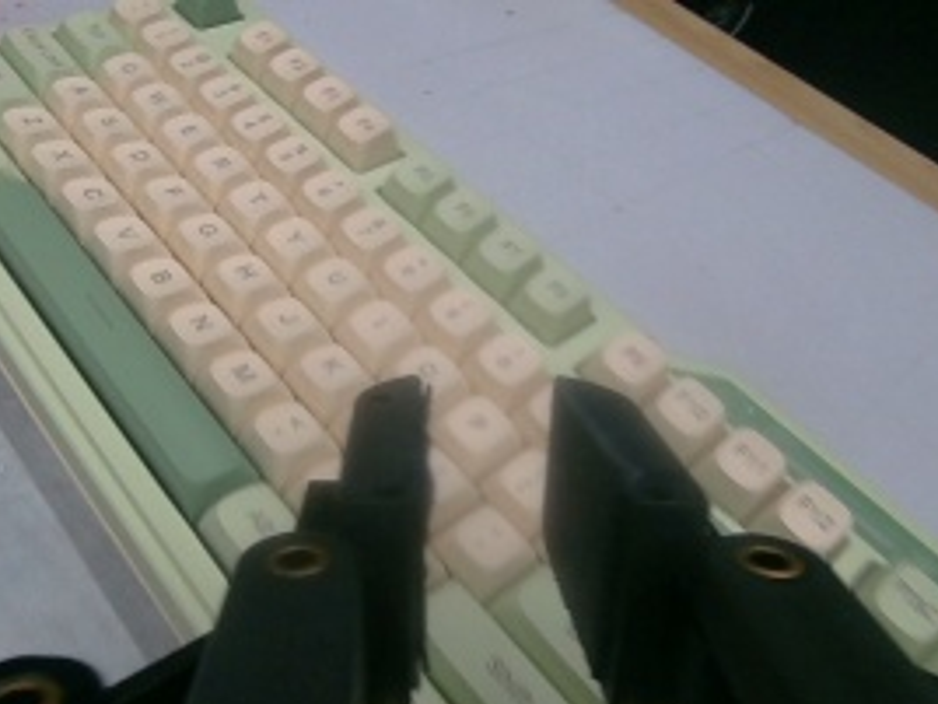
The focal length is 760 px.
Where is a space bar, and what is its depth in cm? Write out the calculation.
Location: (197, 464)
Edges: (78, 361), (134, 319)
Size in the image = sqrt((134 - 78)**2 + (361 - 319)**2) = 70 px
True size ~ 1.6 cm
Depth = focal length * true size / size in the image = 760 * 1.6 / 70 = 17.4 cm
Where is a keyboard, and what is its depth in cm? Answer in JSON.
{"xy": [218, 253], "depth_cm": 20.4}
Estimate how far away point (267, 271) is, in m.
0.201
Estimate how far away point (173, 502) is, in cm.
16.7
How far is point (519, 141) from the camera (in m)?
0.322
